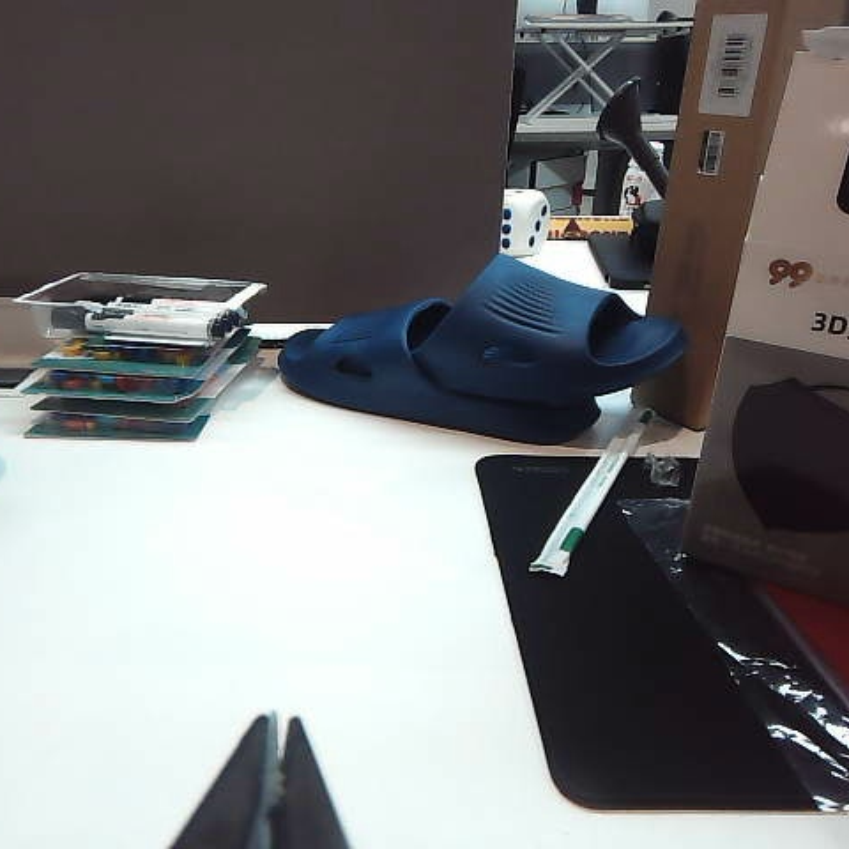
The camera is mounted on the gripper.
Which direction, left or right, aligns the end effector with the cardboard box @ <800, 490>?

Right.

Along the direction of approach, how far does the cardboard box @ <800, 490> lie ahead of the tips? Round it.

26 centimetres.

